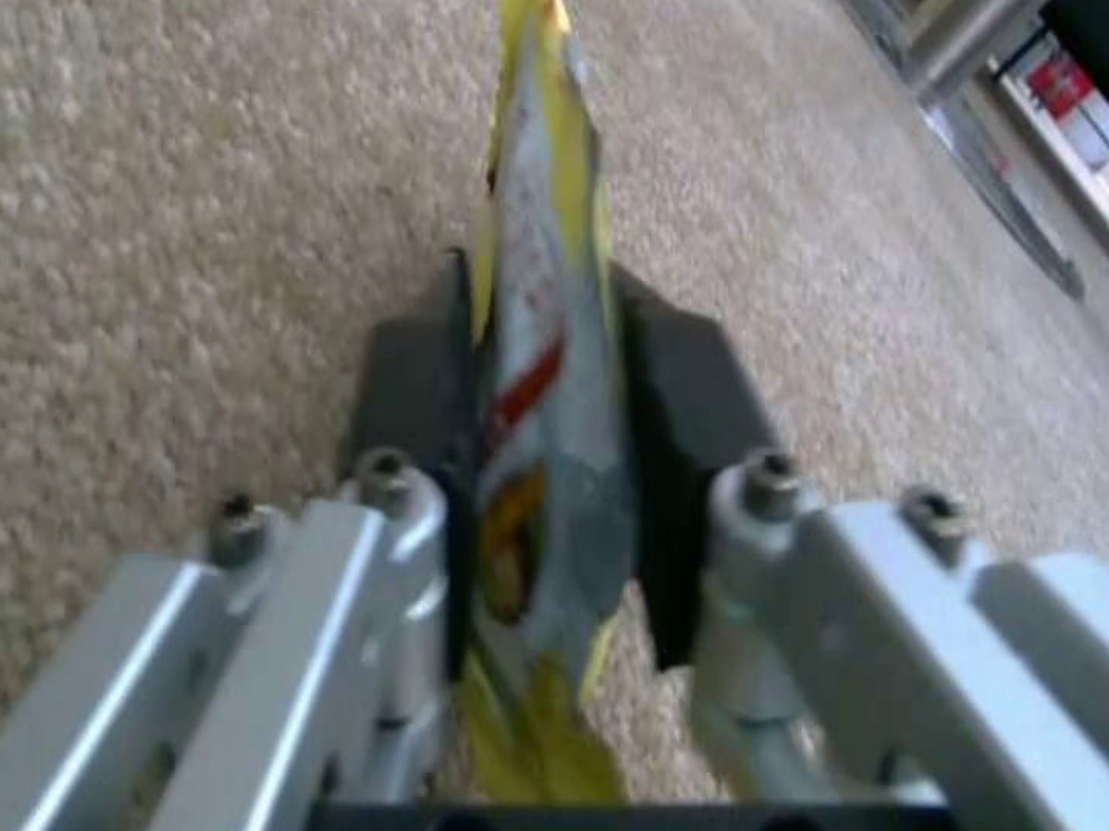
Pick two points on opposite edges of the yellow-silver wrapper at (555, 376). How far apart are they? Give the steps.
Physical span ~ 2.2 cm
Opposite edges: (477, 377), (625, 376)
Apparent span = sqrt((625 - 477)**2 + (377 - 376)**2) = 148 px
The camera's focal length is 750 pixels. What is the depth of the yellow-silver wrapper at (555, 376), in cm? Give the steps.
Depth = focal length * physical span / apparent span = 750 * 2.2 / 148 = 11.1 cm
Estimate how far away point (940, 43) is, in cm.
96.1
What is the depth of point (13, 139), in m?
0.11
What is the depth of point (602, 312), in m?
0.11
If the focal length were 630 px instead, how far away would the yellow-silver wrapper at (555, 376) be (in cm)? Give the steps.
Depth = focal length * physical span / apparent span = 630 * 2.2 / 148 = 9.4 cm
